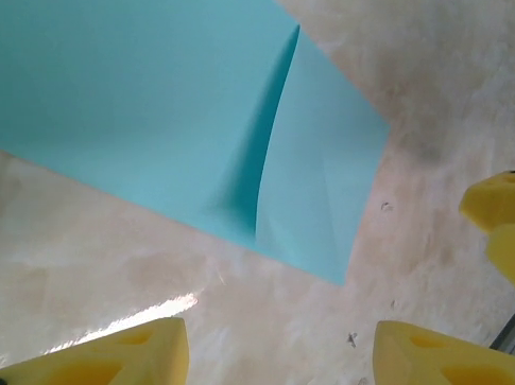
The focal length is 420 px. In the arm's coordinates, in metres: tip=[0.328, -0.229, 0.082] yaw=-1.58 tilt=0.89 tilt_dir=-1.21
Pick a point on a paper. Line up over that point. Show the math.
Paper: pixel (122, 58)
Spot straight below the gripper: (129, 268)
Error right in the picture ≈ 0.001 m
Error up in the picture ≈ 0.067 m
Picture right, in the arm's axes = (cos(yaw), sin(yaw)) = (cos(-1.58), sin(-1.58)) = (-0.009, -1.000)
Picture up, in the arm's axes = (-sin(yaw), cos(yaw)) = (1.000, -0.009)
Move = error right × picture right + error up × picture up = 0.001 × (-0.009, -1.000) + 0.067 × (1.000, -0.009) = (0.067, -0.002) m
Target = tip + move = (0.328, -0.229) + (0.067, -0.002) = (0.395, -0.231) m
Length of the move = √(0.067² + (-0.002)²) = 0.067 m
Already lined up (within 0.02 m)? 0.067 ≥ 0.02, so no
